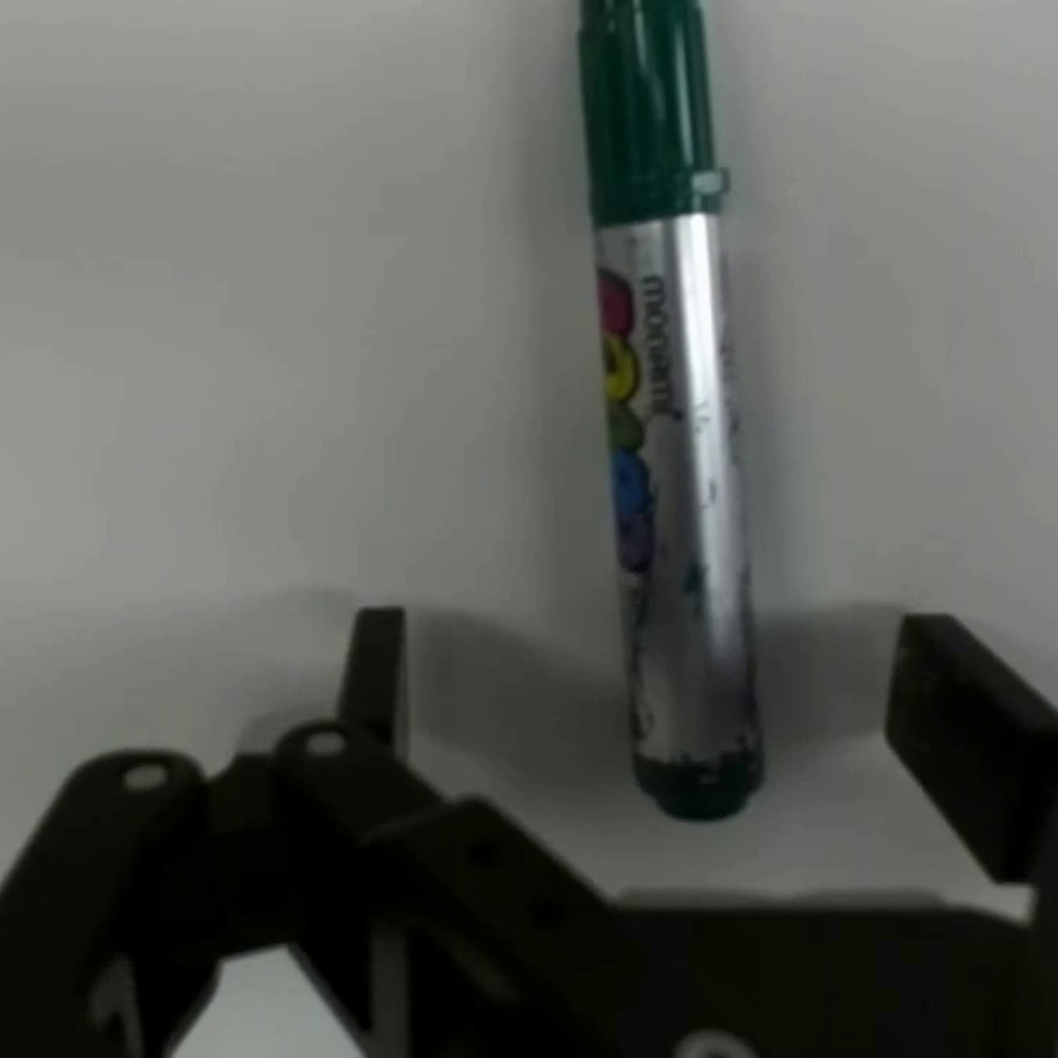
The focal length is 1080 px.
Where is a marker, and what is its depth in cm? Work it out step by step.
Position in the image: (682, 443)
Endpoints: (606, 413), (738, 404)
Apparent size = sqrt((738 - 606)^2 + (413 - 404)^2) = 132 px
True size: about 1.8 cm
Depth = focal length * true size / apparent size = 1080 * 1.8 / 132 = 14.7 cm
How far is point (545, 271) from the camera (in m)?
0.16
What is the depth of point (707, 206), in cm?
13.9
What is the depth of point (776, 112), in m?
0.15
